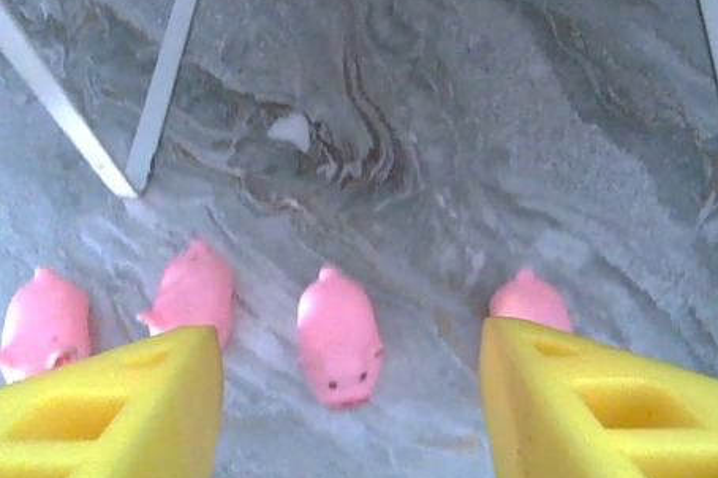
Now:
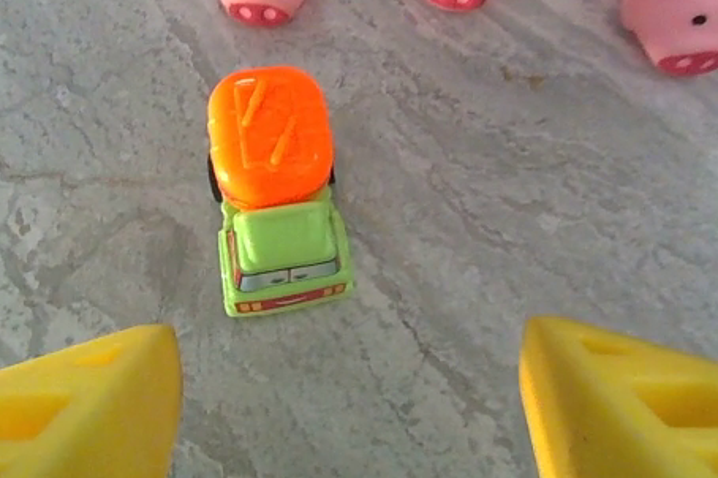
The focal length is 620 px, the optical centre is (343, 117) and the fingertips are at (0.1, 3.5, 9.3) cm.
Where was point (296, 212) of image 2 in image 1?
out of view
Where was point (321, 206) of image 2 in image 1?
out of view
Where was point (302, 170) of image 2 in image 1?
out of view
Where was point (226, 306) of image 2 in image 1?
out of view
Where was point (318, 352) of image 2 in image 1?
out of view
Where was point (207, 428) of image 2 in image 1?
out of view
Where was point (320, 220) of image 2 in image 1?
out of view
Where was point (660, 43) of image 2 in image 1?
[320, 393]
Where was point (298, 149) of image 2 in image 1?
out of view
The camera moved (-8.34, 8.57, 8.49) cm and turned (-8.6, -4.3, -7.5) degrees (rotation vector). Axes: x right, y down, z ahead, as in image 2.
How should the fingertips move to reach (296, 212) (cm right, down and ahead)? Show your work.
Match in image 1: out of view, so can't triangulate
Depth ≈ 12.6 cm
Right of the camera = (x − centre x) × depth / focal length = (296 − 343) × 12.6 / 620 = -1.0 cm
Down from the camera = (y − centre y) × depth / focal length = (212 − 117) × 12.6 / 620 = 1.9 cm
Offset = (right, down, depth) − fingertips = (-1.0, 1.9, 12.6) − (0.1, 3.5, 9.3) = (-1.1, -1.6, 3.3) cm
Between the fingers? no
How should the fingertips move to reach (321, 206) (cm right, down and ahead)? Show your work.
Match in image 1: out of view, so can't triangulate
Depth ≈ 12.8 cm
Right of the camera = (x − centre x) × depth / focal length = (321 − 343) × 12.8 / 620 = -0.5 cm
Down from the camera = (y − centre y) × depth / focal length = (206 − 117) × 12.8 / 620 = 1.8 cm
Offset = (right, down, depth) − fingertips = (-0.5, 1.8, 12.8) − (0.1, 3.5, 9.3) = (-0.6, -1.7, 3.5) cm
Between the fingers? no
